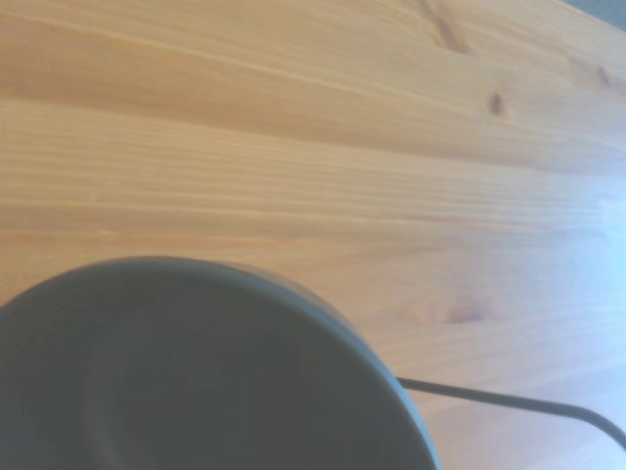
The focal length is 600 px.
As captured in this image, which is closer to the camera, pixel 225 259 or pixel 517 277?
pixel 225 259

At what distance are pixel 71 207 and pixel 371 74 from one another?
0.201 meters

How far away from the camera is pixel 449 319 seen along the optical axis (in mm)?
370

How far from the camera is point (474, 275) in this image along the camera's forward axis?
15.48 inches

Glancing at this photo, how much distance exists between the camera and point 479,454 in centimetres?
36.1

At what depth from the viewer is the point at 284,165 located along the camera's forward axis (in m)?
0.316

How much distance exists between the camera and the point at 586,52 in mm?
544

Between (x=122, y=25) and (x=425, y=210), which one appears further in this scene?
(x=425, y=210)

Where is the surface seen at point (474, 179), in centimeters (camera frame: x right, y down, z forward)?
(11.2, -4.0, 41.3)

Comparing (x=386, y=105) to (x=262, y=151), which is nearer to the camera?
(x=262, y=151)

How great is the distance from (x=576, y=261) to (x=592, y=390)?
96 millimetres

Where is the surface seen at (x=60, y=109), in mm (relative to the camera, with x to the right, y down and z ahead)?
(-104, -54, 252)

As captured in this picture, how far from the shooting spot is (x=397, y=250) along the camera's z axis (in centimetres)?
35.6

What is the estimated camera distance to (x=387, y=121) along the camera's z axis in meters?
0.371

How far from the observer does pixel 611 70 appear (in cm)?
56.8

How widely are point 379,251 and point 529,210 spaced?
0.524 feet

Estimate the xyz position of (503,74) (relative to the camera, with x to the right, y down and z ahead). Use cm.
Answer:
(14.5, -12.3, 45.7)

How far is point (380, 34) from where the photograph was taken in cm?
38.0

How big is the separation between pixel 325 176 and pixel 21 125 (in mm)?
153

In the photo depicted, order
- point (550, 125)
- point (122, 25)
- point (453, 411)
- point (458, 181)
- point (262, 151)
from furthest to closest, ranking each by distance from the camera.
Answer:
point (550, 125), point (458, 181), point (453, 411), point (262, 151), point (122, 25)

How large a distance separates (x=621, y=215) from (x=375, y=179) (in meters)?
0.289

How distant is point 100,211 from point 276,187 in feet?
0.301

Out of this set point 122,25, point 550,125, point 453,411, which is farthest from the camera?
point 550,125
